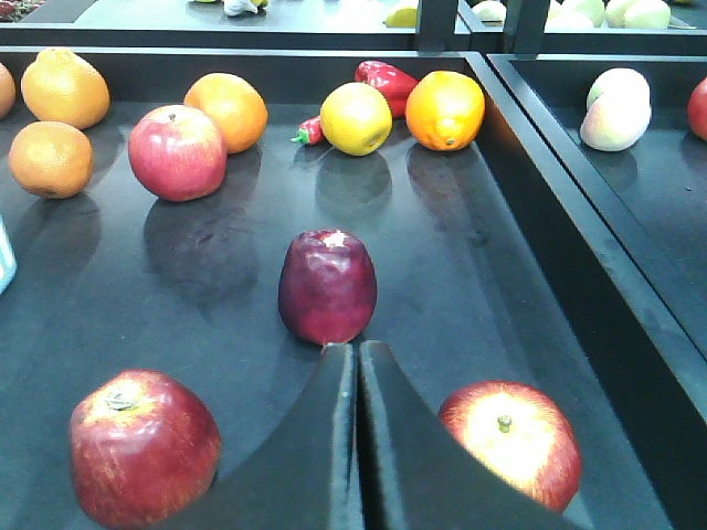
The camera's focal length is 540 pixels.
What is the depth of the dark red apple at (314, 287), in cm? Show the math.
True size ≈ 7.1 cm
Opposite edges: (278, 287), (376, 287)
Apparent size = 376 - 278 = 98 px
Distance from the camera = focal length · true size / apparent size = 540 · 7.1 / 98 = 39.1 cm
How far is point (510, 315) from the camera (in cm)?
45.7
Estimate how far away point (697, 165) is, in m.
0.68
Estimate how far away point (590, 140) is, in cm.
68.7
